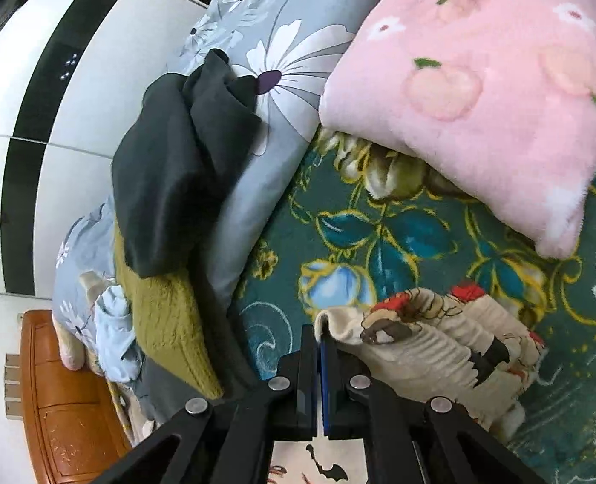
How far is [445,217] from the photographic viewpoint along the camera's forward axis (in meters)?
0.170

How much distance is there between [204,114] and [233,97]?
0.051 meters

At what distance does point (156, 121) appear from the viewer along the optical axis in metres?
0.315

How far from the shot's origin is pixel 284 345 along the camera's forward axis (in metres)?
0.260

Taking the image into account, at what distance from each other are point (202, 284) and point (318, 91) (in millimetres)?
252

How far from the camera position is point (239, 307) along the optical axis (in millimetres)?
318

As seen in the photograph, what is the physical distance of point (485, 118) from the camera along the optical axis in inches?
3.63

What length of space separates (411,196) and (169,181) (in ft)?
0.766

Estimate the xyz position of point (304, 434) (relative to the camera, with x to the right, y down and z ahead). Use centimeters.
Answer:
(0.1, 5.7, 6.3)

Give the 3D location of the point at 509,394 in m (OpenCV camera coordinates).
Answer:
(0.127, 0.089, 0.098)

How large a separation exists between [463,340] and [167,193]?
0.277 metres

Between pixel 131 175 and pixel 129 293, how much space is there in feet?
0.619

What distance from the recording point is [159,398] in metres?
0.281

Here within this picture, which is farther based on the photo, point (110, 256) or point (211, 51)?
point (110, 256)

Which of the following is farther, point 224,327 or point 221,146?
point 224,327

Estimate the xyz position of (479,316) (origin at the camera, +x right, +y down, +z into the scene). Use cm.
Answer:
(11.1, 4.4, 12.8)

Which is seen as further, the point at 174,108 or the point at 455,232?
the point at 174,108

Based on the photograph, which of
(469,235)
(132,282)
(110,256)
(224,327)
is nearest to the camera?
(469,235)

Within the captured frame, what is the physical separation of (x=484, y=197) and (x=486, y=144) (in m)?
0.031

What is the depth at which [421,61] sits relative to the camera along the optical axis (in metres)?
0.113

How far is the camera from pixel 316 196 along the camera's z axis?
0.849 feet

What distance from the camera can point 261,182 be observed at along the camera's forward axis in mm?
271

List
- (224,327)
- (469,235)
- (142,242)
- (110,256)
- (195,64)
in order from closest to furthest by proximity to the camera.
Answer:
(469,235), (142,242), (224,327), (195,64), (110,256)
